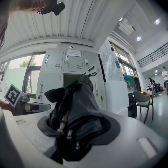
**Question:** Give me the range from the camera to point (101, 41). Measure in metres. Reply in plain English.
**Answer:** Point (101, 41) is at a depth of 1.281 m.

**Question:** Quick one: depth of point (120, 91) (metres)? Reply in plain English.
**Answer:** Point (120, 91) appears at a camera distance of 0.745 m.

**Question:** What's the depth to point (97, 48) (metres)? Reply in plain English.
**Answer:** In this image, the depth of point (97, 48) is roughly 1.550 m.

**Question:** What's the depth to point (81, 44) (metres)? Reply in plain English.
**Answer:** In camera coordinates, point (81, 44) has a depth of 1.419 m.

**Question:** Need the closer of point (48, 43) and point (85, 72) to the camera. Reply in plain English.
**Answer:** From the camera's viewpoint, the closer of point (48, 43) and point (85, 72) is point (85, 72).

**Question:** Depth estimate for point (66, 56), please. Measure in metres. Reply in plain English.
**Answer:** Point (66, 56) has a depth from the camera of 0.647 m.

**Question:** Estimate, in the real 3D scene, the distance from point (66, 56) to point (120, 91). Measure in metres. Reply in plain English.
**Answer:** The 3D distance between point (66, 56) and point (120, 91) comes to 1.029 m.

